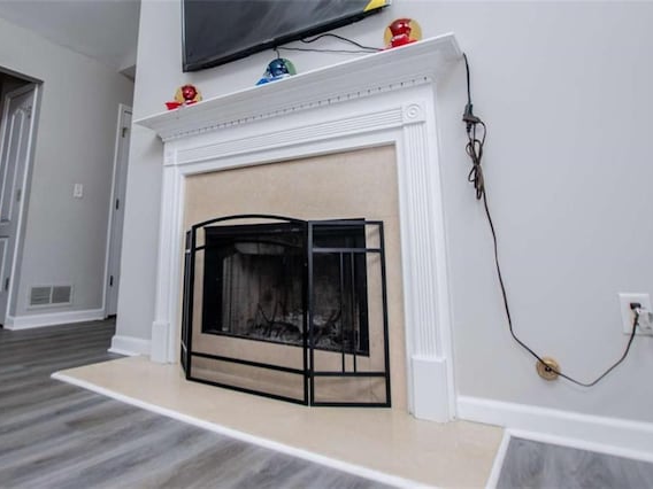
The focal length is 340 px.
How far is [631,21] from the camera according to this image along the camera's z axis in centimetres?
101

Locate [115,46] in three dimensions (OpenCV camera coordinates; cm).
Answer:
(-190, -178, 309)

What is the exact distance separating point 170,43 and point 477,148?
1921mm

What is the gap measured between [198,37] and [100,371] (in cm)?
175

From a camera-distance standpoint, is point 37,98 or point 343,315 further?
point 37,98

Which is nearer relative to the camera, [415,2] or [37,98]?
[415,2]

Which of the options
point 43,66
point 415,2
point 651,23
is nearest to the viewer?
point 651,23

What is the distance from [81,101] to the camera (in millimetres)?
3043

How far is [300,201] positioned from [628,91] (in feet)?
3.68

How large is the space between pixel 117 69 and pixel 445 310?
3739 millimetres

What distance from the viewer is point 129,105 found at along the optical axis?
11.1 feet

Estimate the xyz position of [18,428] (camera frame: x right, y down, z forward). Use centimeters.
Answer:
(-93, 56, 104)

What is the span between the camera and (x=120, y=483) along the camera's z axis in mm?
782

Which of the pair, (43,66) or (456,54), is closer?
(456,54)

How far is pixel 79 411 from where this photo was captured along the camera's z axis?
1162 millimetres

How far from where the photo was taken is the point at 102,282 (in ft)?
10.2

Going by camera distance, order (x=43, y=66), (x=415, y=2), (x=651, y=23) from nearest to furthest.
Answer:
1. (x=651, y=23)
2. (x=415, y=2)
3. (x=43, y=66)

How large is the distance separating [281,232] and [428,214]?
58 centimetres

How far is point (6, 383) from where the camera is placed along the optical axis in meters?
1.41

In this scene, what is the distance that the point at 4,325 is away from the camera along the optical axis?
2.64 m

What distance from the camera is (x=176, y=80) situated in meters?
2.02

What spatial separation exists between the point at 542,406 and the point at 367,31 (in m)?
1.50

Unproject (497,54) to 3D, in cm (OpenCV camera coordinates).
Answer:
(58, -65, 117)
